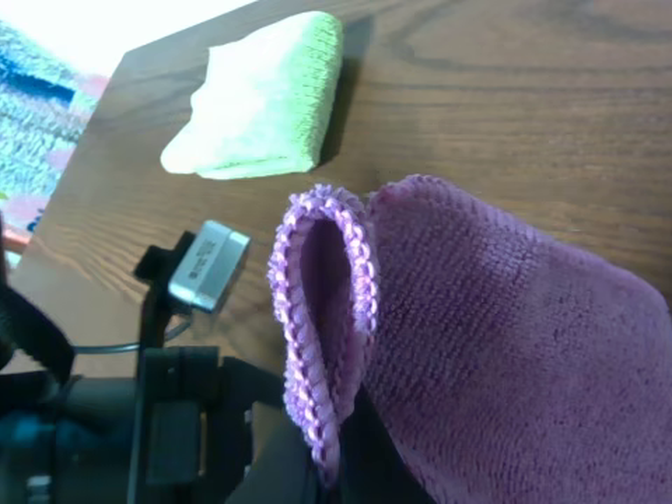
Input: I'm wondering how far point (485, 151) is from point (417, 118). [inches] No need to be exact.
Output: 2
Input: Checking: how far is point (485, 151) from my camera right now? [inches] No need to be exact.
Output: 10
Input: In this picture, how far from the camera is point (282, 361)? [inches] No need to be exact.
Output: 11
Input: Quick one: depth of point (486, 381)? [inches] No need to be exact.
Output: 5
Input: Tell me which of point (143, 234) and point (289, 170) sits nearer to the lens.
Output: point (289, 170)
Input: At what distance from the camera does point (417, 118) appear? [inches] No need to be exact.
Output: 11
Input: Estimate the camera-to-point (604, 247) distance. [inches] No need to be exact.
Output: 8
